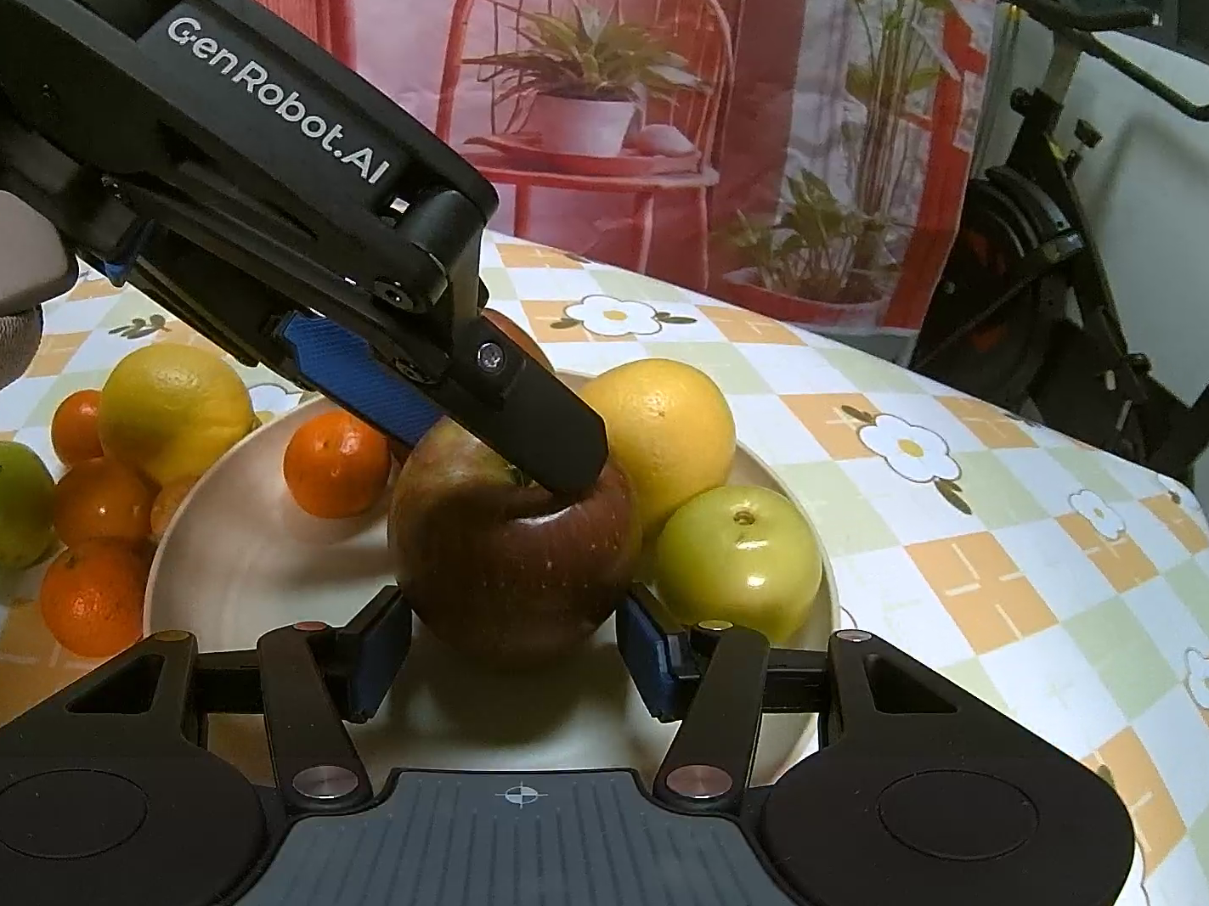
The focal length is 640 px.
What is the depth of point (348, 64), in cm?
71.6
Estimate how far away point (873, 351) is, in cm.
106.2
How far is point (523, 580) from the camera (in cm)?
11.5
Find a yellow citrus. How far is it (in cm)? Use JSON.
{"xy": [172, 403], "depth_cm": 19.5}
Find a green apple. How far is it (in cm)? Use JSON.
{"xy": [738, 557], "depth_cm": 14.8}
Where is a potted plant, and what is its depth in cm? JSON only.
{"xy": [583, 70], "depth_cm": 75.3}
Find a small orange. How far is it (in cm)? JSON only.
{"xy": [337, 461], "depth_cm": 19.4}
